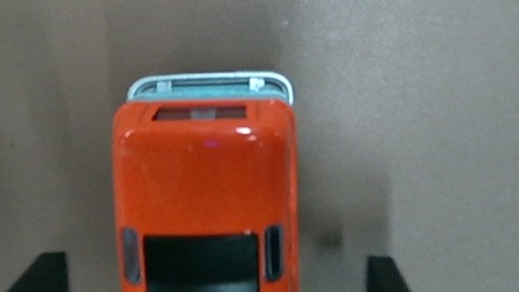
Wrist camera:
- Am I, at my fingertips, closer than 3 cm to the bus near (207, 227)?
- Nope
